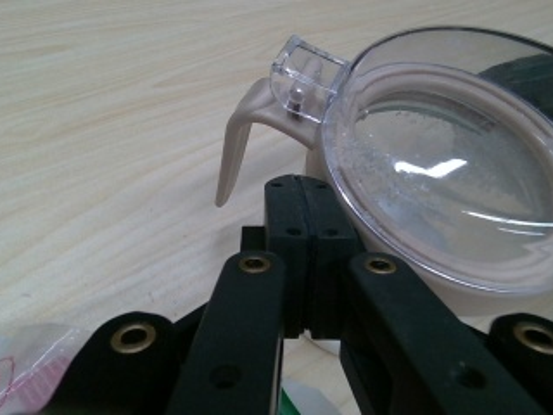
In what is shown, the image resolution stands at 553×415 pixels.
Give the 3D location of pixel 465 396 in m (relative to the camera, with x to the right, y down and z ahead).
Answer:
(0.023, 0.023, 0.046)

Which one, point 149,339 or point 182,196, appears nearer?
point 149,339

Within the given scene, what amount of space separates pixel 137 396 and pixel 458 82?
0.113 metres

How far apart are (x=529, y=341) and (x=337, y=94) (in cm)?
7.6

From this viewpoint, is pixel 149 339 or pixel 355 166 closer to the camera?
pixel 149 339

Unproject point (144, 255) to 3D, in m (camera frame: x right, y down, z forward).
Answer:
(-0.062, 0.022, 0.174)

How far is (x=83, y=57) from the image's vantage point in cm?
23.5

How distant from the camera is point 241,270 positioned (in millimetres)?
73

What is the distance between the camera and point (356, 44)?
0.286 m

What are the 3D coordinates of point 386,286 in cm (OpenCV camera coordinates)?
(2.0, 1.4, 6.8)

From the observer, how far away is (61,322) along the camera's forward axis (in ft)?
0.504

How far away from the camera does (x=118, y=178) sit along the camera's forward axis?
19.3cm

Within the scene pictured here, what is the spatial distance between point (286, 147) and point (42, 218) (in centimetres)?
13.1

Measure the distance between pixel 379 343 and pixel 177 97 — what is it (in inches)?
8.08

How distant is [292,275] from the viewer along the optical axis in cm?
8.4

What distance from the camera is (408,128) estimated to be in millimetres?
112

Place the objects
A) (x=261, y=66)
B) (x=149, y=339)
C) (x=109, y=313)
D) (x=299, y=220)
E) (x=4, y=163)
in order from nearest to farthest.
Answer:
(x=149, y=339), (x=299, y=220), (x=109, y=313), (x=4, y=163), (x=261, y=66)

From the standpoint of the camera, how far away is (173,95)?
22.9 cm

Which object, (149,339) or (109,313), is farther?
(109,313)

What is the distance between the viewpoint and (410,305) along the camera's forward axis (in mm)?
63

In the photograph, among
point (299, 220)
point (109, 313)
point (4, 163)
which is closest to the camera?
point (299, 220)

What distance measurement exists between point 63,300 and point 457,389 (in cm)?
16.0

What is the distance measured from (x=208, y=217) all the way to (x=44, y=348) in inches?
3.85
